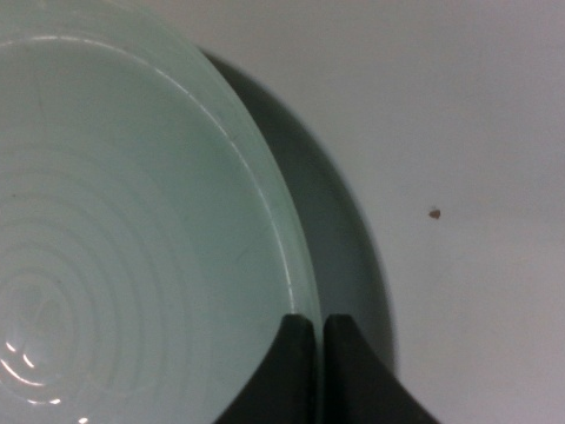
Report the depth value at pixel (120, 250). -> 14.2 cm
what's the real distance the pale mint green bowl at (66, 212) to pixel (369, 24) -> 9.8 cm
Say how far the grey bowl at (341, 246) is from pixel (201, 404). -> 5.6 cm
Depth estimate for the grey bowl at (341, 246), please. -> 14.8 cm
Give me the depth of the pale mint green bowl at (66, 212). -> 14.5 cm
Please report the distance between the lens and pixel (201, 404). -> 13.7 cm
How far is pixel (127, 229) from me, looking through this camera? -> 14.1 cm
what depth is pixel (81, 340) at -> 14.5 cm
